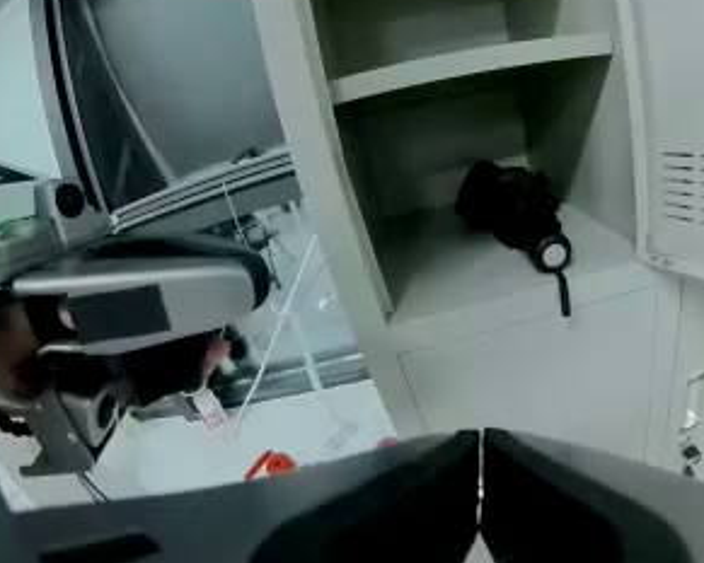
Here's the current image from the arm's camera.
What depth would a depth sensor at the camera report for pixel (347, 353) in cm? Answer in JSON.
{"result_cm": 130.6}

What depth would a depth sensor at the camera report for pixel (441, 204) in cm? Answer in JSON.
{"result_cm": 68.0}

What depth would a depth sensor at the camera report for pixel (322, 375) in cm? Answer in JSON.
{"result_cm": 132.0}

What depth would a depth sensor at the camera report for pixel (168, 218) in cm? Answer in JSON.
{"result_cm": 112.0}

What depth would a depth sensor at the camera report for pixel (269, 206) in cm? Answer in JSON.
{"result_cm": 104.1}

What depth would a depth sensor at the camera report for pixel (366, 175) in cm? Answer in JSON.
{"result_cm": 57.2}

